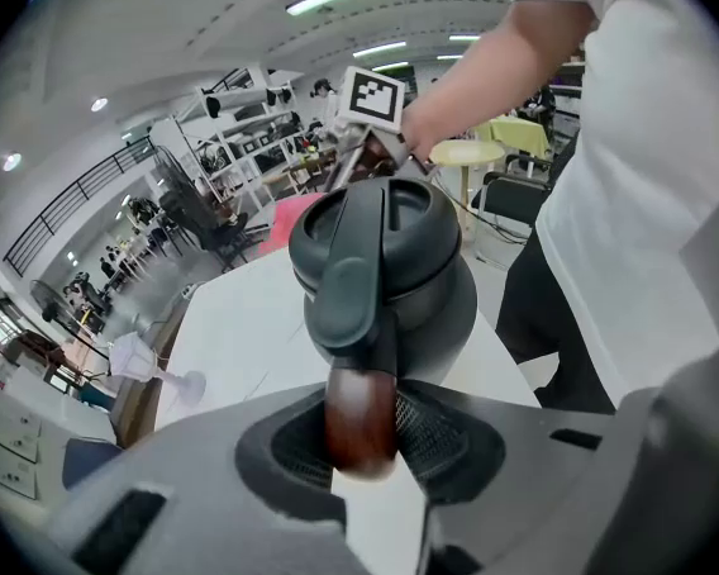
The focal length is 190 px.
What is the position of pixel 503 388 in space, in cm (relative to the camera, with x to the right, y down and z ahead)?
(17.7, 12.6, 18.7)

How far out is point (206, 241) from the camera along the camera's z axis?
1640 millimetres

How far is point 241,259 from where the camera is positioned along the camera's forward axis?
2.12 meters

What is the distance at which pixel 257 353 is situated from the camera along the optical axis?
31.8 cm

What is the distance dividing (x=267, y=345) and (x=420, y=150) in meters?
0.40

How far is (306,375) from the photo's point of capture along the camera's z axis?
270 millimetres

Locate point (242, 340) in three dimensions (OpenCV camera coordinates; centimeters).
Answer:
(-23.8, 10.7, 34.8)

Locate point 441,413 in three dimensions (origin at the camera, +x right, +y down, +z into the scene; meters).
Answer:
(0.032, 0.051, 0.065)

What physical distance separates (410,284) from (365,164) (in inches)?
7.03

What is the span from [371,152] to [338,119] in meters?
0.05

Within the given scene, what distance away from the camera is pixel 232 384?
0.29 m

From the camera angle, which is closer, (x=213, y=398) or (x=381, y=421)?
(x=381, y=421)

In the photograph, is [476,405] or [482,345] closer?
[476,405]

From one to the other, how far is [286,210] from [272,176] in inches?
95.05

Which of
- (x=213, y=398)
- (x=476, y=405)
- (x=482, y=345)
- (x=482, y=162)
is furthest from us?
(x=482, y=162)

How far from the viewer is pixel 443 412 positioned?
65 millimetres

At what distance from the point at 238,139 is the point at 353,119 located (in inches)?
112.39

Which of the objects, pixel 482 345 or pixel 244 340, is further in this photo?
pixel 244 340

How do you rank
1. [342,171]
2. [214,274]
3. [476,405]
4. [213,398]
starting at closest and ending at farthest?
1. [476,405]
2. [342,171]
3. [213,398]
4. [214,274]

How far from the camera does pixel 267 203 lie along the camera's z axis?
220.5 centimetres

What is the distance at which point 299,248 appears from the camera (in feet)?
0.34

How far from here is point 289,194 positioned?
2141 mm
